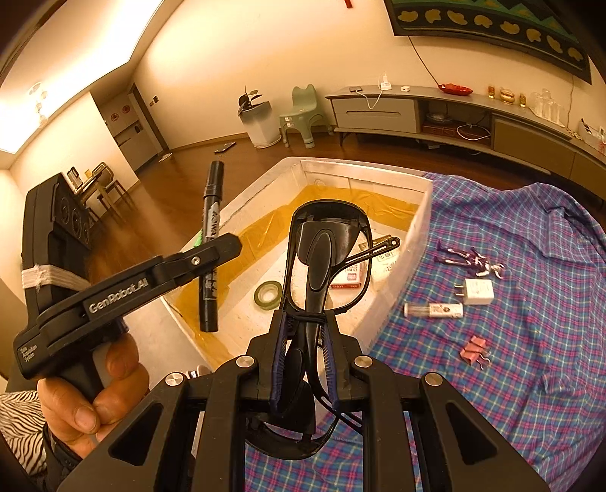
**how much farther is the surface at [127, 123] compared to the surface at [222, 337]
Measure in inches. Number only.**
121.6

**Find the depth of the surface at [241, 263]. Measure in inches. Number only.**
13.9

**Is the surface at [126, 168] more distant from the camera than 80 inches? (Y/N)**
Y

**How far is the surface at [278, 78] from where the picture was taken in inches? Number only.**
68.3

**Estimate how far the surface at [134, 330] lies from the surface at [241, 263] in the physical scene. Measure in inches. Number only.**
12.6

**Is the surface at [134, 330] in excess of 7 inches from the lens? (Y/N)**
Y

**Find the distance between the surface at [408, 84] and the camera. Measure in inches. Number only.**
47.2

